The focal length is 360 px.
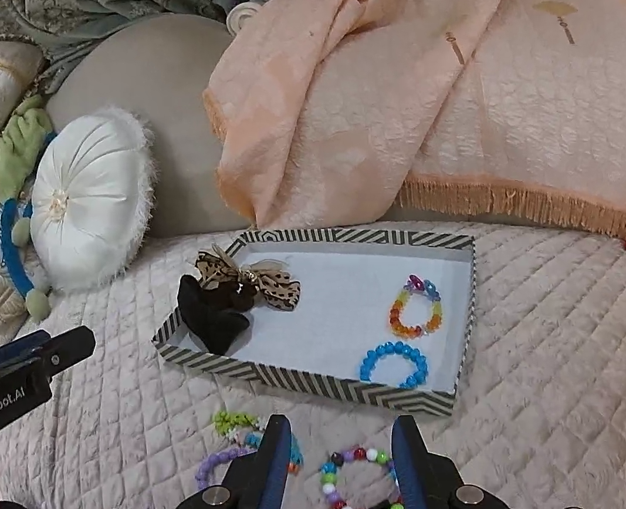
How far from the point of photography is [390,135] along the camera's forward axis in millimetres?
463

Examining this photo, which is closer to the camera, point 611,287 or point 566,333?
point 566,333

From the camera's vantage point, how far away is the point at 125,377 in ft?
1.282

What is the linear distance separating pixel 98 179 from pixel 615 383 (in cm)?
80.0

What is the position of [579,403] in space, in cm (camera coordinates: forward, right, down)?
(22.6, 22.7, 11.3)

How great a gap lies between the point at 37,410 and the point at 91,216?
1.165 feet

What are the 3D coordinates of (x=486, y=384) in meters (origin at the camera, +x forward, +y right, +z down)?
(0.272, 0.150, 0.107)

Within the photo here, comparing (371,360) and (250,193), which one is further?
(250,193)

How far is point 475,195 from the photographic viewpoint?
0.464m

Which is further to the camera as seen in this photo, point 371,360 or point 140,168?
point 140,168

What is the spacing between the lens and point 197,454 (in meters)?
0.277

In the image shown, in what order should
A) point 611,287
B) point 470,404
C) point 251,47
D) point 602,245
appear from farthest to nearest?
point 251,47 > point 602,245 > point 611,287 > point 470,404

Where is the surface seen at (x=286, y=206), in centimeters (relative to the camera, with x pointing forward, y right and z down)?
(59.6, -4.4, -7.9)

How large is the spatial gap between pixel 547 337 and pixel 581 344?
39 millimetres

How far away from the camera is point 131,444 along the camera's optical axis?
11.76 inches

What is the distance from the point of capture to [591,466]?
0.177m

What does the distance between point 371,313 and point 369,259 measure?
0.331ft

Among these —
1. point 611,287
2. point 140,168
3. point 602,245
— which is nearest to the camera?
point 611,287

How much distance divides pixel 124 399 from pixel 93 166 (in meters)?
0.450

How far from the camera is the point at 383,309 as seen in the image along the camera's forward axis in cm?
37.9

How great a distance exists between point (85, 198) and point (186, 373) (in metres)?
0.436

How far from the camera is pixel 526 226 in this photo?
0.470m

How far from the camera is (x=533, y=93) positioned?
1.259 ft
